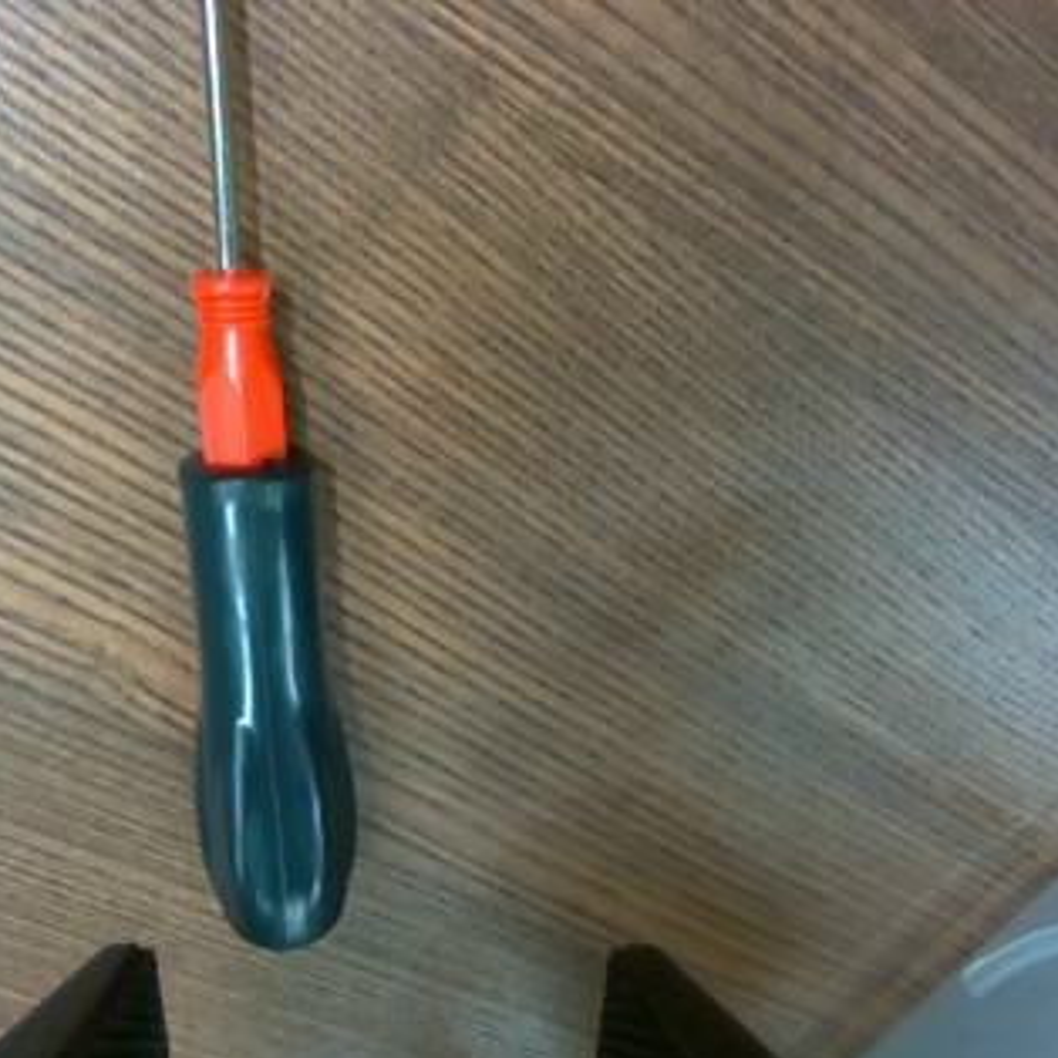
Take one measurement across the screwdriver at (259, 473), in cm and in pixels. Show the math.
True size ≈ 1.7 cm
Opposite edges: (180, 481), (314, 469)
Size in pixels = √((314 - 180)² + (481 - 469)²) = 135 px
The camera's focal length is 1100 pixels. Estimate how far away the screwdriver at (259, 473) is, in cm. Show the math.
Depth = focal length · true size / size in pixels = 1100 · 1.7 / 135 = 13.9 cm
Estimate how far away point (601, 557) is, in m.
0.17
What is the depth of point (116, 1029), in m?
0.08
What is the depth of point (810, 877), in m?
0.20
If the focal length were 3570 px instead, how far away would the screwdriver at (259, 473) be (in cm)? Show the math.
Depth = focal length · true size / size in pixels = 3570 · 1.7 / 135 = 45.0 cm
